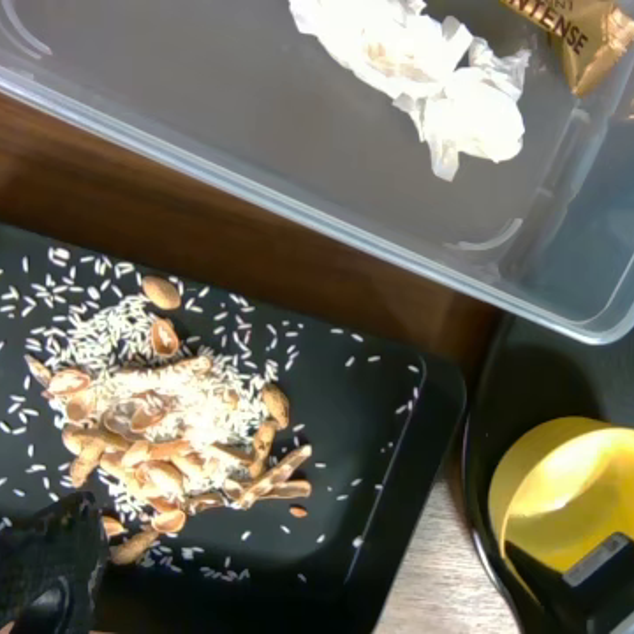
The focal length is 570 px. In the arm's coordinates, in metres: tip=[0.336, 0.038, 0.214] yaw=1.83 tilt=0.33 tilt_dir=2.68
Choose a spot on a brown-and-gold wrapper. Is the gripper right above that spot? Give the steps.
Brown-and-gold wrapper: at (594, 32)
Going straight down, the gripper lands at: (293, 294)
Gap right in the image ~ 0.147 m
Gap up in the image ~ 0.135 m
Image right, in the arm's axes = (cos(yaw), sin(yaw)) = (cos(1.83), sin(1.83)) = (-0.256, 0.967)
Image up, in the arm's axes = (-sin(yaw), cos(yaw)) = (-0.967, -0.256)
Move = gap right * image right + gap up * image up = 0.147 * (-0.256, 0.967) + 0.135 * (-0.967, -0.256) = (-0.168, 0.108) m
New position = tip + move = (0.336, 0.038) + (-0.168, 0.108) = (0.168, 0.146) m
Distance to move = sqrt((-0.168)**2 + 0.108**2) = 0.200 m
Lined up (within 0.02 m)? 0.200 >= 0.02, so no
